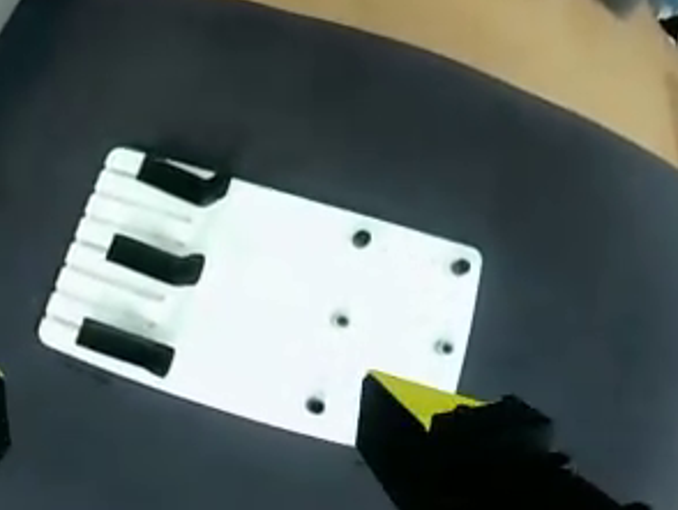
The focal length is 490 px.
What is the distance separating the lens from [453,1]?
56.11 inches

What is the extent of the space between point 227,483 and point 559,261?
12.28 inches

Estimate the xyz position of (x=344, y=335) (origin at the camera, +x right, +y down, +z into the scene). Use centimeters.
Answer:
(0.5, 5.5, 33.7)

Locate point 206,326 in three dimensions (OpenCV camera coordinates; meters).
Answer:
(-0.088, 0.049, 0.320)

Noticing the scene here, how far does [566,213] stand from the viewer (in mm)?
405

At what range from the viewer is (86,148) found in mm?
339

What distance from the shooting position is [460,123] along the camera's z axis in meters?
0.405

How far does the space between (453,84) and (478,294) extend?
0.604 feet

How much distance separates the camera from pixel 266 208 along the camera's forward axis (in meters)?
0.348

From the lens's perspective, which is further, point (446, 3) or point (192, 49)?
point (446, 3)

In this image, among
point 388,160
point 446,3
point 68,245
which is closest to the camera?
point 68,245

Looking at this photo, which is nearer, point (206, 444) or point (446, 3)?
point (206, 444)

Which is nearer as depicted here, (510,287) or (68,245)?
(68,245)

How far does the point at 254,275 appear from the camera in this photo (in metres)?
0.334

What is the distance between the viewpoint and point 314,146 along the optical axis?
1.226 ft

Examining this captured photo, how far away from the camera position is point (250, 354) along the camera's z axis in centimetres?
32.1

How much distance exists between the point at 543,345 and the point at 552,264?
0.067 m

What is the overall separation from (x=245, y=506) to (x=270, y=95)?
313mm

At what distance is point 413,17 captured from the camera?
1.376 metres

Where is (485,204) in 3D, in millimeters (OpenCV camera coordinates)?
(122, -38, 390)

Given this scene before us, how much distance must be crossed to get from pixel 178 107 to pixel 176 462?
27.1 centimetres

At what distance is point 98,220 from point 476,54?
1.354 metres

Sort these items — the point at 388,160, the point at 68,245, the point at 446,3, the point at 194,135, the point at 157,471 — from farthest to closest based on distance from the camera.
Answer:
the point at 446,3, the point at 388,160, the point at 194,135, the point at 68,245, the point at 157,471
